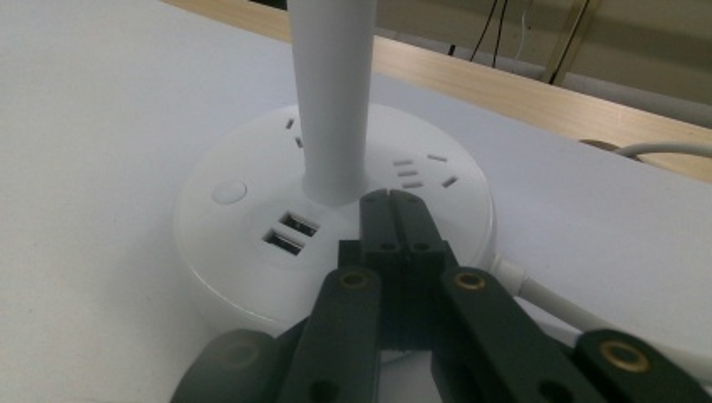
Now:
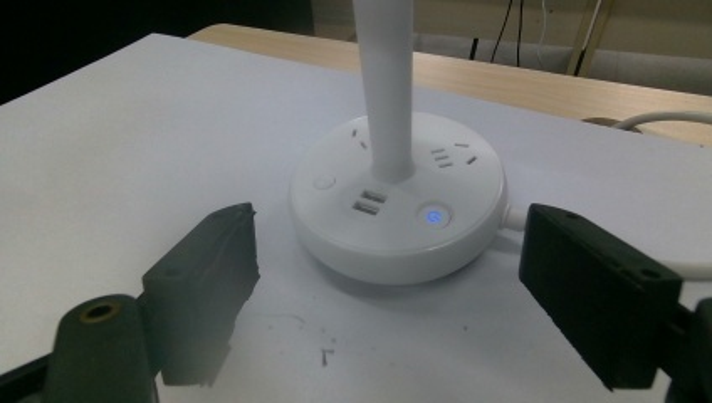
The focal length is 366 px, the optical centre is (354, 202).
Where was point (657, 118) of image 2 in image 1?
[660, 149]
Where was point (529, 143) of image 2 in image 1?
[519, 163]
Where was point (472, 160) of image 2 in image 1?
[450, 181]
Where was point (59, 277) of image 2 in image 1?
out of view
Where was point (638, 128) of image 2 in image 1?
[641, 158]
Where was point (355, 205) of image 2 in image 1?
[268, 235]
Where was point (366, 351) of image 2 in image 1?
out of view
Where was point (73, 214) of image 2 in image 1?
out of view
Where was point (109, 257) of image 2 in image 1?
out of view
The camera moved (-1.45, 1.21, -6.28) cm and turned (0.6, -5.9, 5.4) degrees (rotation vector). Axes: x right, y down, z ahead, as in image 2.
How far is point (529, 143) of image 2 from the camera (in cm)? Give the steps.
Same point in image 1: (519, 163)
Lens distortion: small
With the camera's turn undone = (519, 163) rotated by (-0.6, 5.9, -5.4) degrees = (562, 147)
Parallax in x = 562 - 529 = 33 px
Pixels from centre = 562 - 354 = 208 px
Depth = (focal length · move right - pixels from centre · move ahead) / parallax = (366 · (-1.45) - 208 · (-6.28)) / 33 = (-530.7 - (-1306.24)) / 33 = 775.54 / 33 = 23.5 cm
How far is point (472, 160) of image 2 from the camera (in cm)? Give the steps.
Same point in image 1: (450, 181)
Lens distortion: small
With the camera's turn undone = (450, 181) rotated by (-0.6, 5.9, -5.4) degrees = (489, 173)
Parallax in x = 489 - 472 = 17 px
Pixels from centre = 489 - 354 = 135 px
Depth = (focal length · move right - pixels from centre · move ahead) / parallax = (366 · (-1.45) - 135 · (-6.28)) / 17 = (-530.7 - (-847.8)) / 17 = 317.1 / 17 = 18.7 cm
